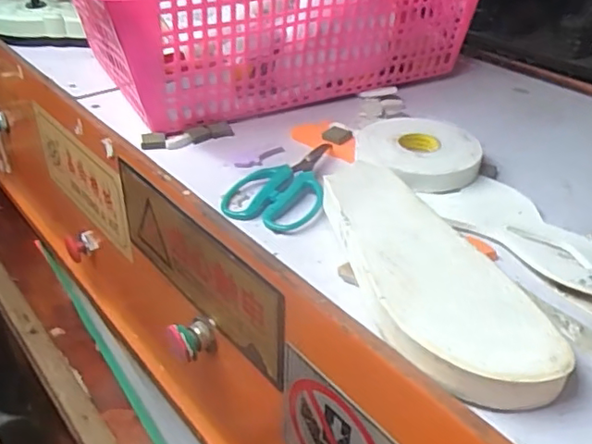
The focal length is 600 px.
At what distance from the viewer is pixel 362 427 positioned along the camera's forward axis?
419 millimetres

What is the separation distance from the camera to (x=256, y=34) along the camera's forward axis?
61.9cm

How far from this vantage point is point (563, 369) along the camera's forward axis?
0.346m

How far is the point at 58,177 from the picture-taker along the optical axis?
823mm

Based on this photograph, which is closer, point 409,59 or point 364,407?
point 364,407

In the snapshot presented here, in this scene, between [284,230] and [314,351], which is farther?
[284,230]

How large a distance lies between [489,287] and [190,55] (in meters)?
0.370

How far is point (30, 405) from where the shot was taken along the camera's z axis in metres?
1.533

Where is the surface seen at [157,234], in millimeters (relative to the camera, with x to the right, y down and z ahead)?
(-142, 13, 611)

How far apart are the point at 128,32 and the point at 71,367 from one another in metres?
0.506

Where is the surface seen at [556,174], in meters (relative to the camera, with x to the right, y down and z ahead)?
(0.265, -0.049, 0.607)

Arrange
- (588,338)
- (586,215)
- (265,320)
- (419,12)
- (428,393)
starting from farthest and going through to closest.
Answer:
1. (419,12)
2. (586,215)
3. (265,320)
4. (588,338)
5. (428,393)

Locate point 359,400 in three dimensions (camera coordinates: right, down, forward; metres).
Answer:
(0.044, 0.123, 0.412)

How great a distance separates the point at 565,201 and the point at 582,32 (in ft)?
6.894

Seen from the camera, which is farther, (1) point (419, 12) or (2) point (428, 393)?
(1) point (419, 12)

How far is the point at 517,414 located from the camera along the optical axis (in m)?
0.355

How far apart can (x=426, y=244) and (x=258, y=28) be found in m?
0.309

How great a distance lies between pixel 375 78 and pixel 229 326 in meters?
0.372

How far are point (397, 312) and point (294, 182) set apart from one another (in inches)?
8.21

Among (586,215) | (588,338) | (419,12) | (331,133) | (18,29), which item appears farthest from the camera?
(18,29)

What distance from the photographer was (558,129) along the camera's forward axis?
69.4cm

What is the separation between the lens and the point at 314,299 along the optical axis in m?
0.420

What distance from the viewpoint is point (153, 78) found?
0.599m
